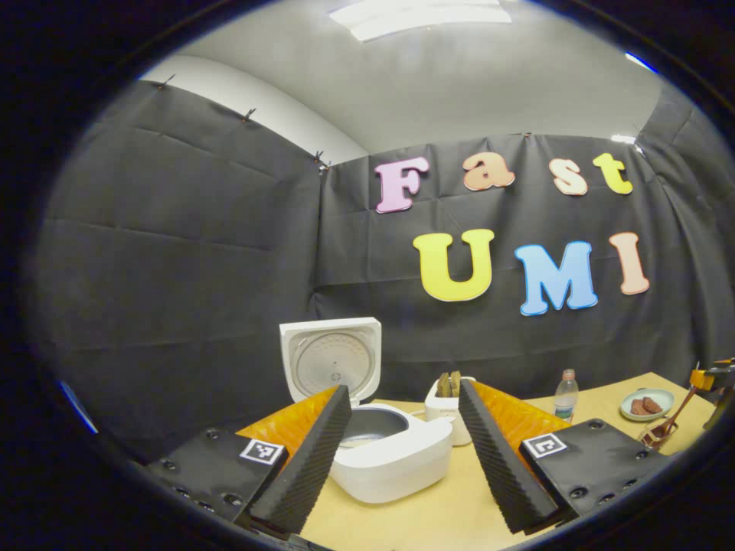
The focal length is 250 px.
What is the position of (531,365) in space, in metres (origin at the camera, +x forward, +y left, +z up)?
(0.733, -0.627, -0.401)

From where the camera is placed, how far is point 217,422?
2.185 ft

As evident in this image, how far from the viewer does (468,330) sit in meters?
0.894

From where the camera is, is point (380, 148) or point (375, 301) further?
point (380, 148)

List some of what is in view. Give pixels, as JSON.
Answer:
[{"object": "white rice cooker", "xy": [389, 451]}]

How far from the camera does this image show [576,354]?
63.3 cm

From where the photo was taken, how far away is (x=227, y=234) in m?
0.897

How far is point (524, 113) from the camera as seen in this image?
1669 millimetres

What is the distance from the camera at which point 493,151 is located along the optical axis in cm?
98.0

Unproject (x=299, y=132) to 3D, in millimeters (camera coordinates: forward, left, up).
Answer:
(2145, 781, 1739)

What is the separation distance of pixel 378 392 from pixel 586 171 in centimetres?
157.7

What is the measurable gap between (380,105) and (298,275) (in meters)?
2.546

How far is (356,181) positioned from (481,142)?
75.9cm

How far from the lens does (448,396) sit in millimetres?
570

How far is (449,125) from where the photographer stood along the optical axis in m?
2.345

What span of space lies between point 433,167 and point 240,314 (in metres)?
1.209

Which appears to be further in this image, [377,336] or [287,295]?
[287,295]

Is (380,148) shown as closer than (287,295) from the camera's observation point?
No
